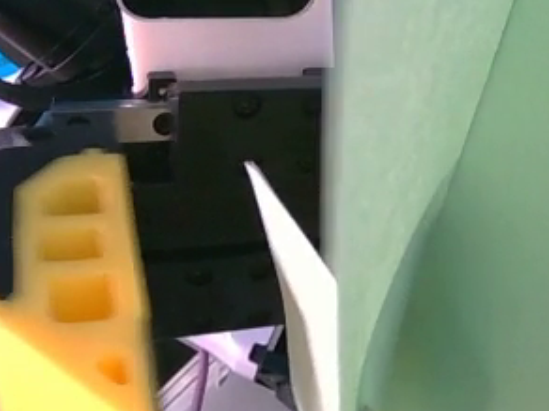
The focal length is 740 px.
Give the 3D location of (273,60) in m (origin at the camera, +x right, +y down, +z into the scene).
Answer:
(0.000, -0.035, 0.176)

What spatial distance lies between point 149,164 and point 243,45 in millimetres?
37

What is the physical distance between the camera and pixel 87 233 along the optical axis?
142 millimetres

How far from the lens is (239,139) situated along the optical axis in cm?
17.7

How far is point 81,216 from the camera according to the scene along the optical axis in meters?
0.145

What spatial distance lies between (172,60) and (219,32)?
13 mm

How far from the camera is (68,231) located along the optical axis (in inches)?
5.56

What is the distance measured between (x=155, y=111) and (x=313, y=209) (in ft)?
0.156

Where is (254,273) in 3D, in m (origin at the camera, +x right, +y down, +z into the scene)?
(-0.005, 0.018, 0.195)

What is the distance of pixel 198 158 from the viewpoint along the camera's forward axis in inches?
6.98

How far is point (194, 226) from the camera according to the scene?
0.608ft

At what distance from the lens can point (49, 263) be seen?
0.136 m

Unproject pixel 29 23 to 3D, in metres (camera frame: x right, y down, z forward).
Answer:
(-0.073, -0.055, 0.227)

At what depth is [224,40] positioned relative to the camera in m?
0.171

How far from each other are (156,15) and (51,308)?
68mm

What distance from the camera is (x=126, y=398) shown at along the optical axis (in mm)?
123
